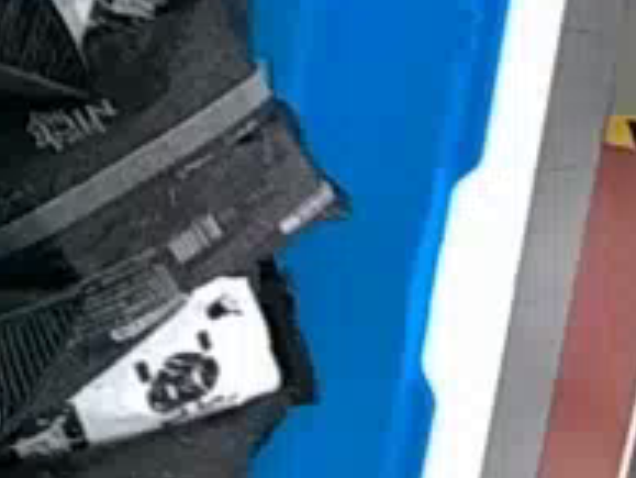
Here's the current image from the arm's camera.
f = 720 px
Query: Give an estimate of the distance between the black packet @ column 159, row 173 and the point at column 196, row 417.
Result: 3.6 in
Query: Roughly how much farther back than the point at column 140, row 242 is the point at column 611, row 41?
Result: 74.8 in
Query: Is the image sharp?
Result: No, it's blurry and low-resolution.
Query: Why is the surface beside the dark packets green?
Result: It isn't green; the surface beside the dark packets is blue.
Query: Which sits further from the lens, the point at column 387, row 275 or the black packet @ column 159, row 173?
Result: the point at column 387, row 275
Query: How far is the point at column 598, row 341 from me, looking through this camera?
Result: 107.2 in
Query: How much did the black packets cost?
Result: Can't tell from the photo.
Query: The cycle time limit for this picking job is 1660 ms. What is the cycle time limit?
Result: 1660 ms
